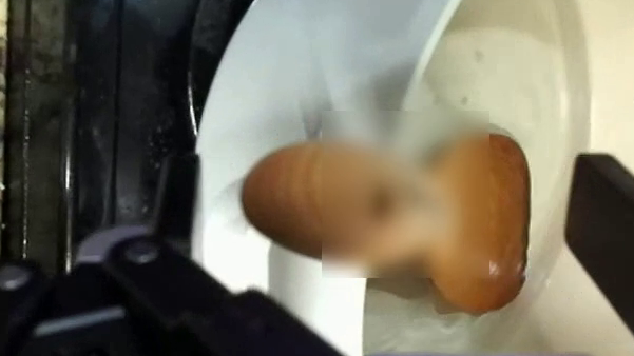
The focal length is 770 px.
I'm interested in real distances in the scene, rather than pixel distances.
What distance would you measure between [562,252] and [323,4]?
23.0 cm

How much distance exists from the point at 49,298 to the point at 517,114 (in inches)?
11.82

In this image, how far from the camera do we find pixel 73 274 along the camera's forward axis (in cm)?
12.0

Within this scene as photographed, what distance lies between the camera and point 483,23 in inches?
13.65

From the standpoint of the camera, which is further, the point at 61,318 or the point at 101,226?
the point at 101,226

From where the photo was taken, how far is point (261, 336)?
0.303 ft

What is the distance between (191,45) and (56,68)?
50mm

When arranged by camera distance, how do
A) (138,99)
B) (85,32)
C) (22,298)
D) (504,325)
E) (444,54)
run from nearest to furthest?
(22,298) → (85,32) → (138,99) → (444,54) → (504,325)

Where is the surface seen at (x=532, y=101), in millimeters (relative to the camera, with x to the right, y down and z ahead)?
(102, -37, 379)

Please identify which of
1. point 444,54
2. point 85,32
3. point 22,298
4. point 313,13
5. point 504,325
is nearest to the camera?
point 22,298

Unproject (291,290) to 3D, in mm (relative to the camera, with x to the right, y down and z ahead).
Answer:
(-6, 27, 188)

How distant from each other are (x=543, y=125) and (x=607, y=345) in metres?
0.105

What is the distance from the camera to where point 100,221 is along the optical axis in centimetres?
26.8

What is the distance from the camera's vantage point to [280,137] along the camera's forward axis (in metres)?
0.219

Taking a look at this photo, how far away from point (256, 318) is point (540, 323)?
1.053 ft

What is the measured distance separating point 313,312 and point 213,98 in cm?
10.1

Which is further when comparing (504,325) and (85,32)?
(504,325)

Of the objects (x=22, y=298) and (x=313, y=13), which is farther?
(x=313, y=13)

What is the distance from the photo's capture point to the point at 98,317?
0.368 feet

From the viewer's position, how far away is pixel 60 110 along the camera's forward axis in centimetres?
25.7

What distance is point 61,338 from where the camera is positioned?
0.111 meters

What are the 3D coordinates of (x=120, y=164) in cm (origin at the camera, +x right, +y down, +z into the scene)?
(-7.0, -0.5, 27.2)

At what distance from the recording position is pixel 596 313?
1.252 ft
